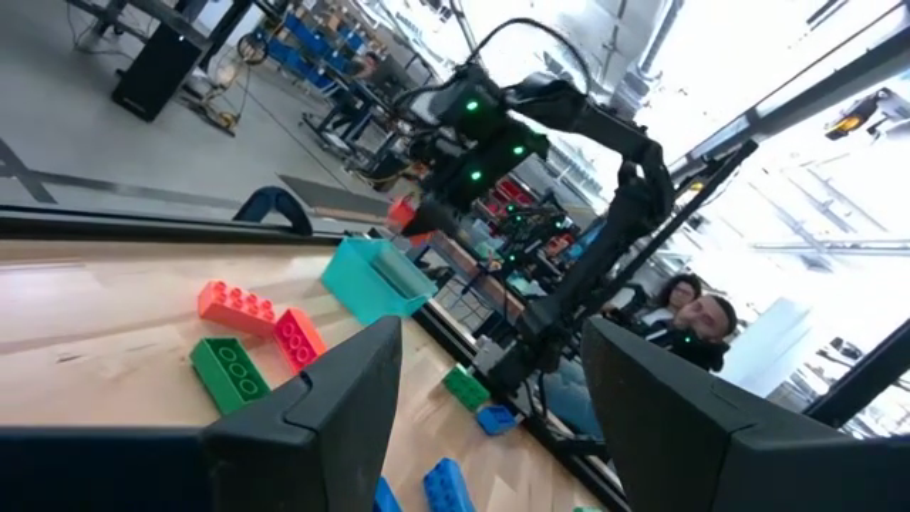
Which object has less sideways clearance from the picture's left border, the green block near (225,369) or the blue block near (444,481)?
the green block
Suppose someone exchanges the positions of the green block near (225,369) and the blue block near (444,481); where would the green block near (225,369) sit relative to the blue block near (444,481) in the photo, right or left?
right
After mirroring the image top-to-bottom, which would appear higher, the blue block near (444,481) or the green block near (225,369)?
the blue block
